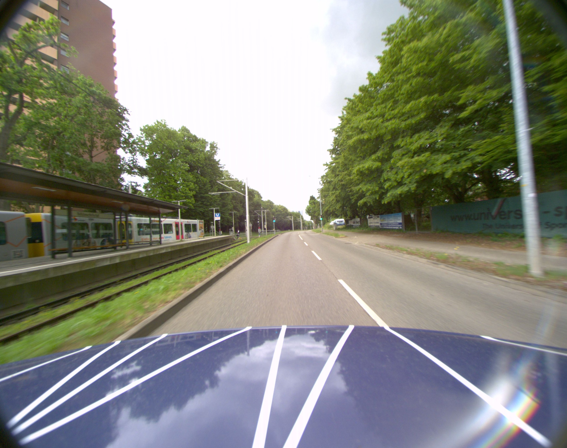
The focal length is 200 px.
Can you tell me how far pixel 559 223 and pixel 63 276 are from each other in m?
18.5

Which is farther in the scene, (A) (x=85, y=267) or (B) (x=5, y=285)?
(A) (x=85, y=267)

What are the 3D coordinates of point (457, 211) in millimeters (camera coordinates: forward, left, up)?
(12548, -10898, 940)

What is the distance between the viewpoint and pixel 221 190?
155 feet

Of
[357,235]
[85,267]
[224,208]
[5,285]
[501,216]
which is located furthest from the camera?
[224,208]

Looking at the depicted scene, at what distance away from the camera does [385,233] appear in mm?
20731

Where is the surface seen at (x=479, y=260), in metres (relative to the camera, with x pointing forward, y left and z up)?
(7.02, -6.87, -1.21)

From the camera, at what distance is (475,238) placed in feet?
35.7

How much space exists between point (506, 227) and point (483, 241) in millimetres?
1064

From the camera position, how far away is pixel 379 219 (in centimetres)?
2439

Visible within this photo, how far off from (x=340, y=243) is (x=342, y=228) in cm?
2295

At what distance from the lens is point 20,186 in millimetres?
6962

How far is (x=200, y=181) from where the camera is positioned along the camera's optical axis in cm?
3784

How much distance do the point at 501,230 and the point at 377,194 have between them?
5978 millimetres

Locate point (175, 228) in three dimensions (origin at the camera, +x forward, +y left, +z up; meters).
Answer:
(23.02, 12.56, -0.27)

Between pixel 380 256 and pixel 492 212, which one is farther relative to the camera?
pixel 492 212

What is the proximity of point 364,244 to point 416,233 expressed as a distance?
25.9 feet

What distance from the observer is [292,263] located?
8.67m

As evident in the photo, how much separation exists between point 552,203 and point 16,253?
24.5m

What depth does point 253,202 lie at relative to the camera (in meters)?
66.7

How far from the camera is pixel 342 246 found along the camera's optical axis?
1439cm

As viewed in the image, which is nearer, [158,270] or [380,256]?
[380,256]

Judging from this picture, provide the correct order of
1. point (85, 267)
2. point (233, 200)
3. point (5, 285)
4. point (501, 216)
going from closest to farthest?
point (5, 285) → point (85, 267) → point (501, 216) → point (233, 200)
